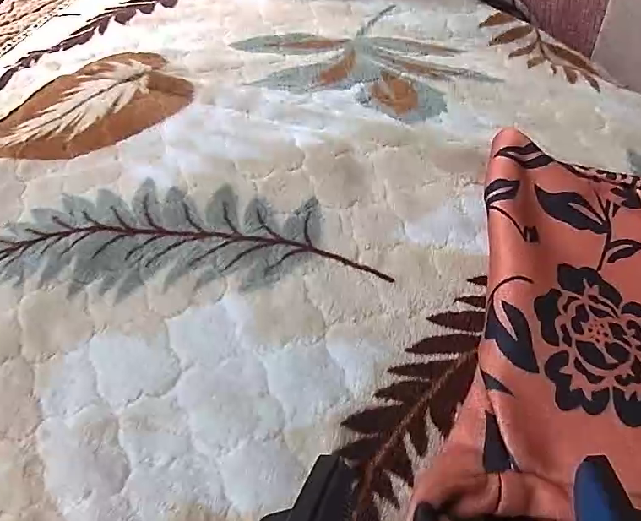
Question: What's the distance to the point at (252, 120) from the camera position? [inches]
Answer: about 11 inches

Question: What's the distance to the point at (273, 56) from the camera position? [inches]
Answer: about 14 inches

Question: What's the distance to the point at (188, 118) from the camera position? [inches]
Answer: about 11 inches

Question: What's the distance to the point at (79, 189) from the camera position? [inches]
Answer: about 10 inches

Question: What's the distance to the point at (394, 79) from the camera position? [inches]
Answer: about 13 inches

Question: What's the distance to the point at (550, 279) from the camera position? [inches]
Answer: about 8 inches

